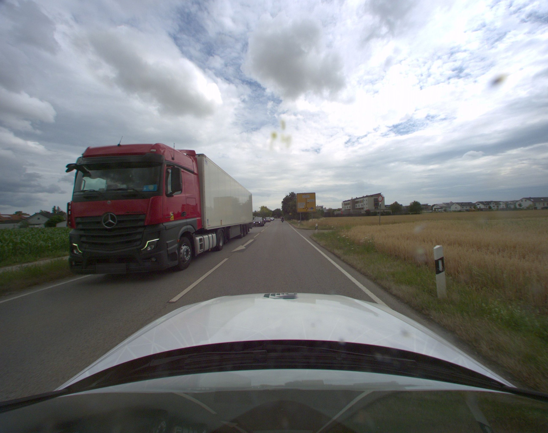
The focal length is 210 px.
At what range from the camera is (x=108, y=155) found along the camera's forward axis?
19.9 feet

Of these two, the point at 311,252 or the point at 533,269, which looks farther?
the point at 311,252

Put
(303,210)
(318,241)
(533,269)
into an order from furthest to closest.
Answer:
(303,210), (318,241), (533,269)

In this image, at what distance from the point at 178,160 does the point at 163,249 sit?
273 cm

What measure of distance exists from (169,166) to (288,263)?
15.1 feet

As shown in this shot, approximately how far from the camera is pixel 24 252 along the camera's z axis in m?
11.2

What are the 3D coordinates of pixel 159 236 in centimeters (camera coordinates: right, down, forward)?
(-320, 58, 557)

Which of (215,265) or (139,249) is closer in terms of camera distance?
(139,249)

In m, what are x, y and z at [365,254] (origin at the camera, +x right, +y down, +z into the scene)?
(3.15, 1.39, 7.36)

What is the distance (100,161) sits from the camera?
19.5ft

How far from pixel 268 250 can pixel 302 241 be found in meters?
3.67

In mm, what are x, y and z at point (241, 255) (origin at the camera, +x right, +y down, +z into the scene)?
(-1418, 1582, 8080)

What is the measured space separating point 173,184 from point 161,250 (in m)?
2.41

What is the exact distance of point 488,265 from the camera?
4.15 m

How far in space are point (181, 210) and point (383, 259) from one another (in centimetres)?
637

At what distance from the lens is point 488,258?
168 inches

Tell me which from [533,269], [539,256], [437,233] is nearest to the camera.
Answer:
[533,269]

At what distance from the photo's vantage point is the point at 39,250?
11230 millimetres

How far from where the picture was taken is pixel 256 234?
1754 centimetres

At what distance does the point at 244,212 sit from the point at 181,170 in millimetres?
10164

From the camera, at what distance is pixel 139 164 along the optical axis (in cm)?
597

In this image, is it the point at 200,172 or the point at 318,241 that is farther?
the point at 318,241

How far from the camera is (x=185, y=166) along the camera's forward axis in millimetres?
6631
